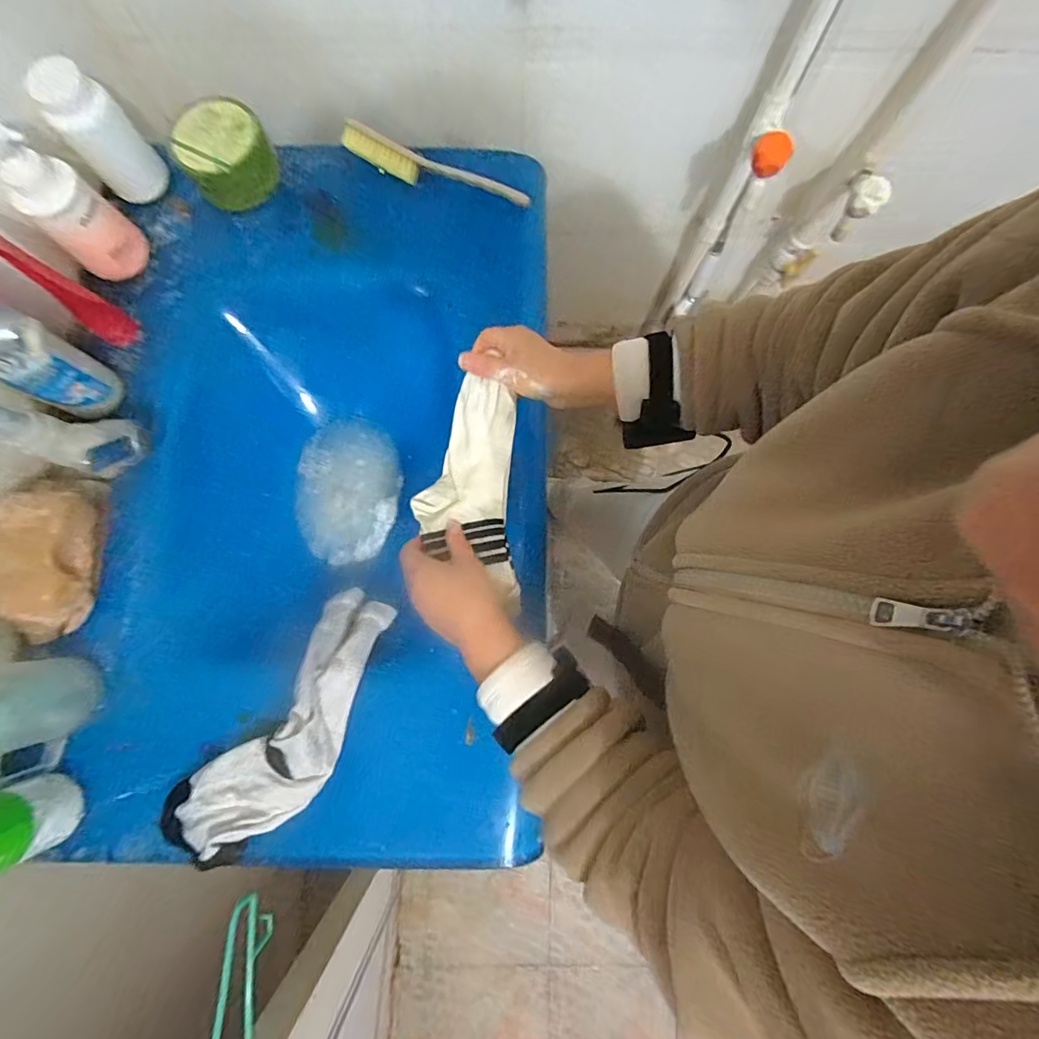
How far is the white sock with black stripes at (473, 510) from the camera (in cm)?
49.4
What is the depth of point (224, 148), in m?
0.54
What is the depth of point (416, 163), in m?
0.57
